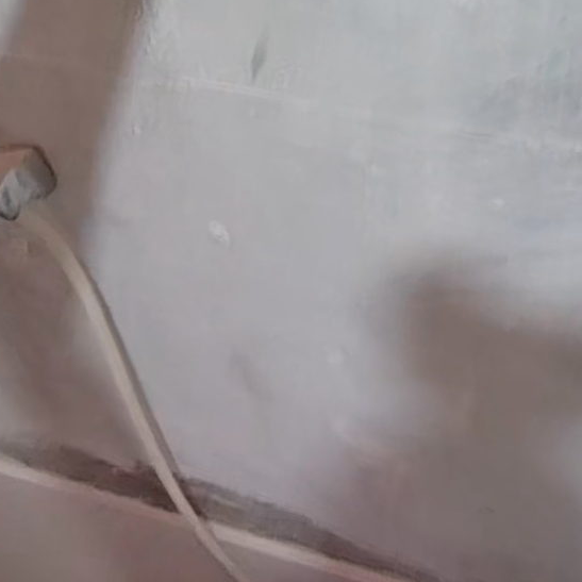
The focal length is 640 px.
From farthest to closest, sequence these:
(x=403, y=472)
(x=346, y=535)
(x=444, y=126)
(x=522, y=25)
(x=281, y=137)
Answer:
(x=346, y=535) → (x=403, y=472) → (x=281, y=137) → (x=444, y=126) → (x=522, y=25)

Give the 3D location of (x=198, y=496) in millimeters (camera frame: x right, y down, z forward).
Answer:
(-113, 253, 822)

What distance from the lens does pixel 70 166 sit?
484mm

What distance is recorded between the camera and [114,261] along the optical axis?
55.6cm

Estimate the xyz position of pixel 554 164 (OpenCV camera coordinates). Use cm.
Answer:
(14.7, -7.1, 34.5)

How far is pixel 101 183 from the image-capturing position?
486mm

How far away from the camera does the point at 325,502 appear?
2.405 feet

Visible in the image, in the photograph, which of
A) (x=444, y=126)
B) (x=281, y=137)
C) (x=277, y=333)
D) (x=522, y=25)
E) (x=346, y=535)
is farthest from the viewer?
(x=346, y=535)

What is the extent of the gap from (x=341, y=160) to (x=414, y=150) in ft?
0.16

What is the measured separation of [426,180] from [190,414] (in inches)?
16.38

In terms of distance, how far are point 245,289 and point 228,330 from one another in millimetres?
67

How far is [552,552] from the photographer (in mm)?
672

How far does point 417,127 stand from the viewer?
1.172 ft

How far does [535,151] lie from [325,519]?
1.771ft

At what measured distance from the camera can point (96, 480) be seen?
89.2 centimetres

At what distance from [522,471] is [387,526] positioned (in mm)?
199

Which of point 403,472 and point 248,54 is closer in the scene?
point 248,54

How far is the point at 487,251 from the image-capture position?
40.2 cm

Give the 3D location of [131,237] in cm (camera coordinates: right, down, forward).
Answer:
(-12.8, -4.4, 52.7)

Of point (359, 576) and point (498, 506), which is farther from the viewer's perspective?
point (359, 576)

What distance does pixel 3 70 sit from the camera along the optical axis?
0.44 metres

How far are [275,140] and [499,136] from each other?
0.14 metres

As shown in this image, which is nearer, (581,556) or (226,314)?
(226,314)
